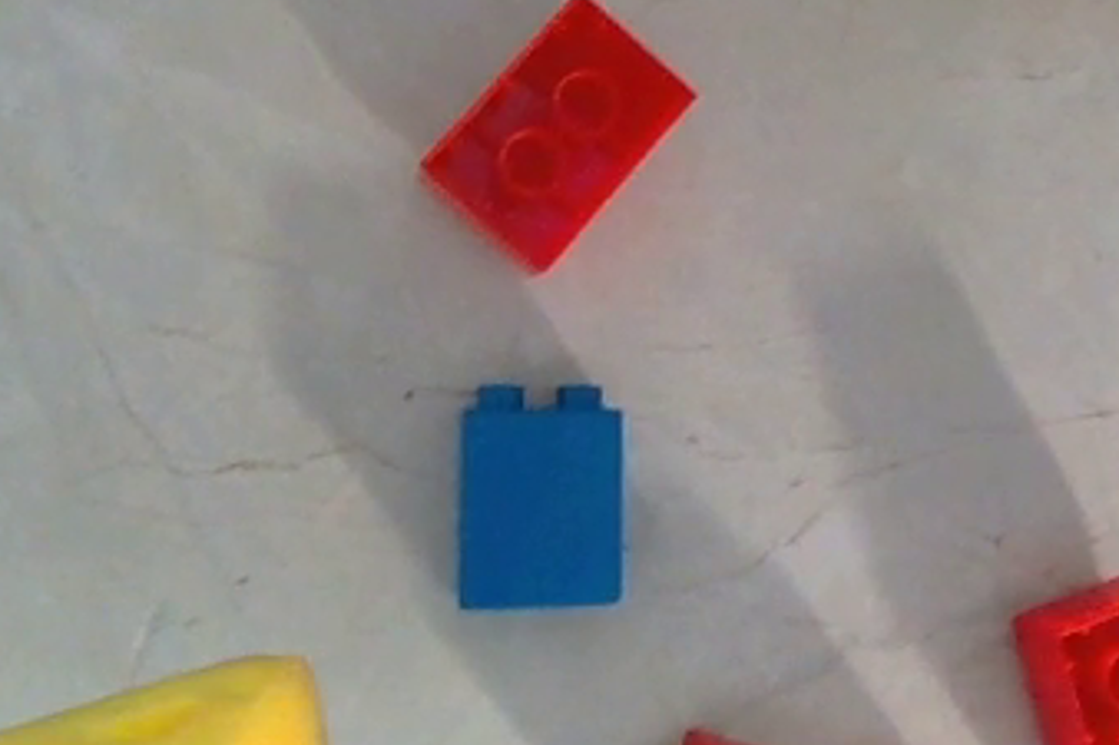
I'm about to grab the blue brick at pixel [534, 465]. How wide is it?
1.2 inches

Find the depth of the blue brick at pixel [534, 465].
10.0 inches

